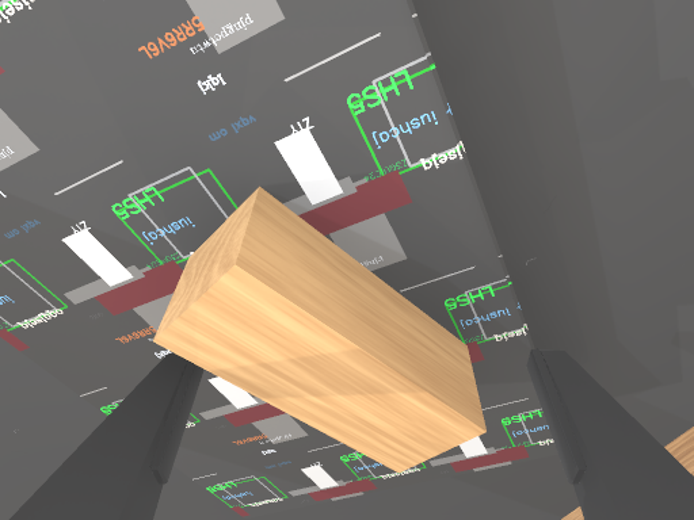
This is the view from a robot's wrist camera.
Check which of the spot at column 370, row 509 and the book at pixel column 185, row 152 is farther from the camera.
the spot at column 370, row 509
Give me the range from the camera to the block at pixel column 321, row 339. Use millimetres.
112 millimetres
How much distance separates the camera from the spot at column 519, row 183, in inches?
6.2 inches
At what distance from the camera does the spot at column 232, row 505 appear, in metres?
0.234 metres
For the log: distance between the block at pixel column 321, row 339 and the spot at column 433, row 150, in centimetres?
5.1 centimetres
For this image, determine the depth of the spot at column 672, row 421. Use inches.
9.4 inches
